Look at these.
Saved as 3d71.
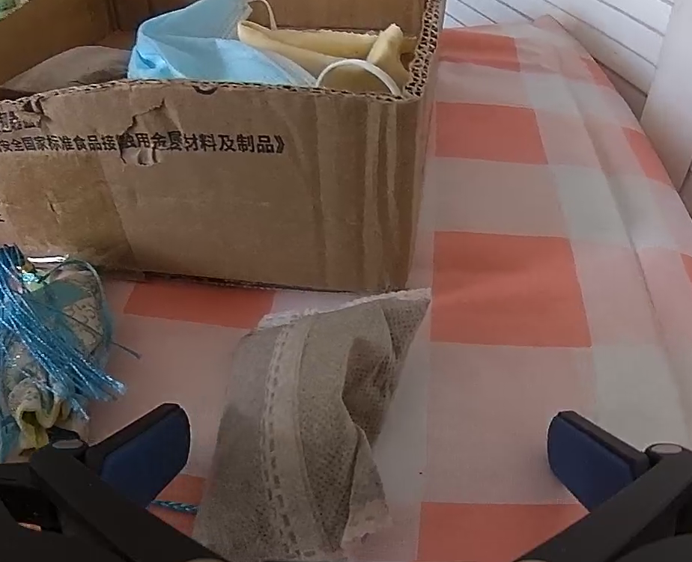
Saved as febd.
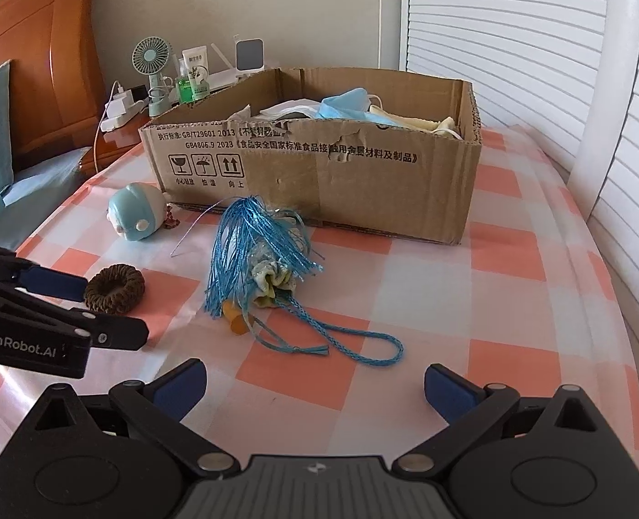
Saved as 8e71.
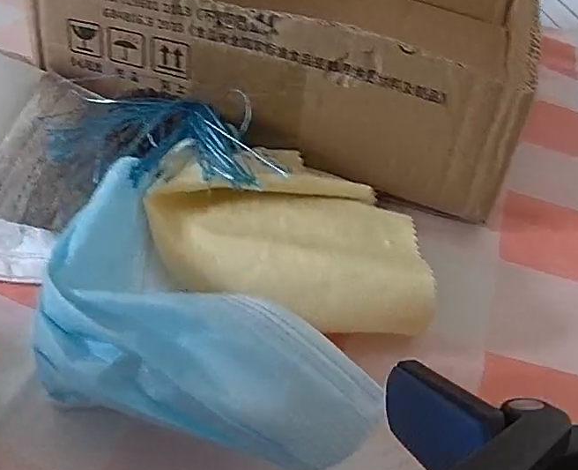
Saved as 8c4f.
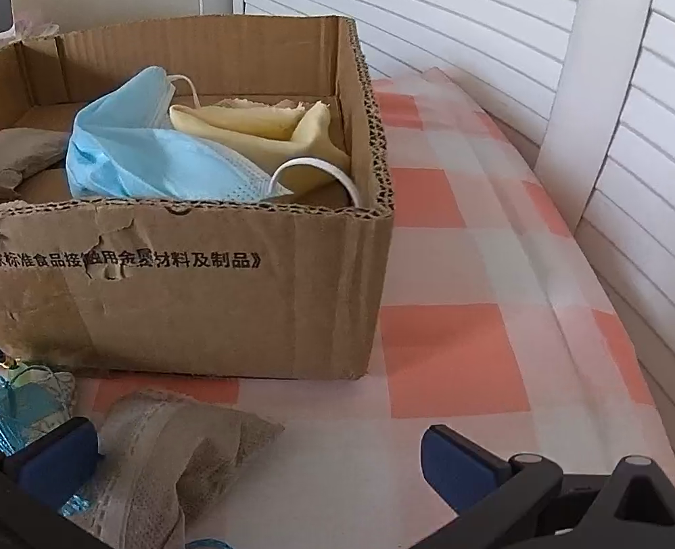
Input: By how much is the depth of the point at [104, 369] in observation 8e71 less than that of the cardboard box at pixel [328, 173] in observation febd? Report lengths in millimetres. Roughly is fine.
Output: 34 mm.
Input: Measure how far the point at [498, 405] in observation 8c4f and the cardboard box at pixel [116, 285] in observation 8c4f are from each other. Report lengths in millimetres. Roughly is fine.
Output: 144 mm.
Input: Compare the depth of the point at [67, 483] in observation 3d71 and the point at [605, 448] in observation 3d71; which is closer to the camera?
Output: The point at [67, 483] in observation 3d71.
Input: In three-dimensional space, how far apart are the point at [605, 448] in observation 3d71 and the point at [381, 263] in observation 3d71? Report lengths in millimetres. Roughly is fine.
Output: 96 mm.
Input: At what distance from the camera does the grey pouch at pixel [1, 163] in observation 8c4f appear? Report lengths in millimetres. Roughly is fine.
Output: 225 mm.
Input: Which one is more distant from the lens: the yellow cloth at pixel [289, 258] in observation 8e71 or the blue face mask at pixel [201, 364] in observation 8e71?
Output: The yellow cloth.
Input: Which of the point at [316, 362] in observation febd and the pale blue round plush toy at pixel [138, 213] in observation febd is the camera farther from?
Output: The pale blue round plush toy at pixel [138, 213] in observation febd.
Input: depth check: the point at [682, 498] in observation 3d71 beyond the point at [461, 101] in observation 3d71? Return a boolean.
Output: False
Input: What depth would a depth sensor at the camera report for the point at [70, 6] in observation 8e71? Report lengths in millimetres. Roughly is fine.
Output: 300 mm.
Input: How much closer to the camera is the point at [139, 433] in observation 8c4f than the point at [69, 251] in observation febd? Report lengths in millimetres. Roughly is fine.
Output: 118 mm.
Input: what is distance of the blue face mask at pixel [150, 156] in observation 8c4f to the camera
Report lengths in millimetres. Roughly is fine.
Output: 185 mm.
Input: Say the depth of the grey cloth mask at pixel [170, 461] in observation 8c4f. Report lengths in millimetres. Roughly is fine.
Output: 127 mm.
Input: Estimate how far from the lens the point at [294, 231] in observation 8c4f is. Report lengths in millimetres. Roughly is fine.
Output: 134 mm.
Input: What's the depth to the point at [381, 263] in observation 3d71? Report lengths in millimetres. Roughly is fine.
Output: 178 mm.
